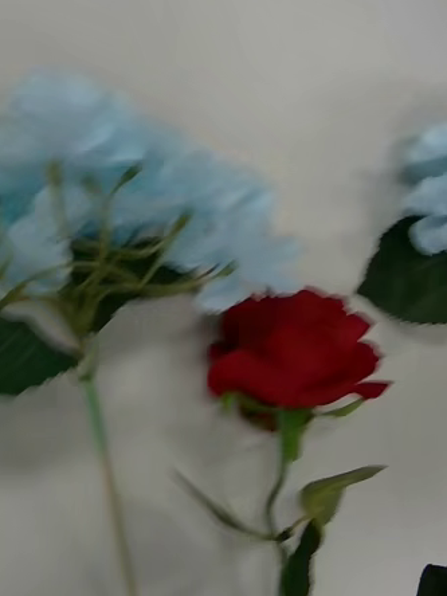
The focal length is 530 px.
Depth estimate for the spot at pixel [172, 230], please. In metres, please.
Approx. 0.215 m
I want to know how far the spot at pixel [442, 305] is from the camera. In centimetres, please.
Approx. 36.0 cm
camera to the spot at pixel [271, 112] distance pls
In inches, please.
Approx. 13.3 in
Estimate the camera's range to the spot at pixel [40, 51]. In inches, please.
Approx. 10.6 in
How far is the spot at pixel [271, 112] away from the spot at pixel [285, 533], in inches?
Approx. 10.1 in
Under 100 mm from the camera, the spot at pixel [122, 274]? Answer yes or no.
No
